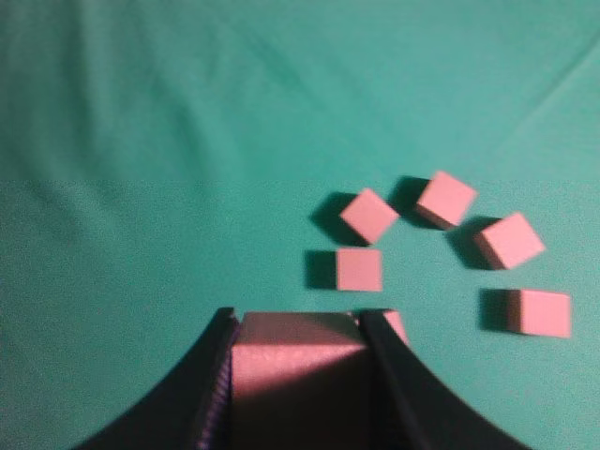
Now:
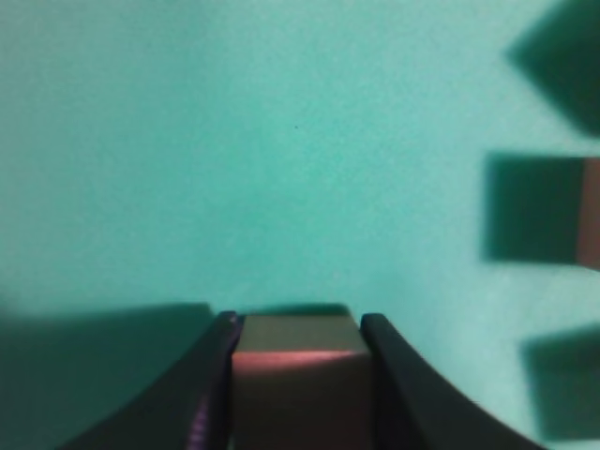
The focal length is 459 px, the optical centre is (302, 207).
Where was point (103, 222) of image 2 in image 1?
[155, 277]
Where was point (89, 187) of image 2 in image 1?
[150, 265]
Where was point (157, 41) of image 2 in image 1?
[175, 215]
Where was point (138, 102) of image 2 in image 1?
[168, 235]
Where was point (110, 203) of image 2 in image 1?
[157, 271]
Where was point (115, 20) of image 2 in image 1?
[161, 209]
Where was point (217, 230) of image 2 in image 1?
[193, 278]
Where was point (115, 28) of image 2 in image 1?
[161, 211]
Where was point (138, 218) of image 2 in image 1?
[166, 276]
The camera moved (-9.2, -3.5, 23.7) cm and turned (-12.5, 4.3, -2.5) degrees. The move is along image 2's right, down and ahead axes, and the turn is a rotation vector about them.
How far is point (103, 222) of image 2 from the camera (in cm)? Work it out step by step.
Match in image 1: (155, 277)
Lens distortion: small
Without the rotation = (155, 277) rotated by (12.5, -4.3, 2.5) degrees = (116, 169)
Disparity in y = 169 - 222 = -53 px
Pixels from centre = 169 - 207 = -38 px
Depth = (focal length * move down - pixels from centre * move ahead) / disparity = (459 * (-3.5) - (-38) * 23.7) / (-53) = (-1606.5 - (-900.6)) / (-53) = -705.9 / (-53) = 13.3 cm
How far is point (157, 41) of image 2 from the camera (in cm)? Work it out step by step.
Match in image 1: (175, 215)
Lens distortion: small
Without the rotation = (175, 215) rotated by (12.5, -4.3, 2.5) degrees = (136, 106)
Disparity in y = 106 - 41 = 65 px
Pixels from centre = 106 - 207 = -101 px
Depth = (focal length * move down - pixels from centre * move ahead) / disparity = (459 * (-3.5) - (-101) * 23.7) / 65 = (-1606.5 - (-2393.7)) / 65 = 787.2 / 65 = 12.1 cm
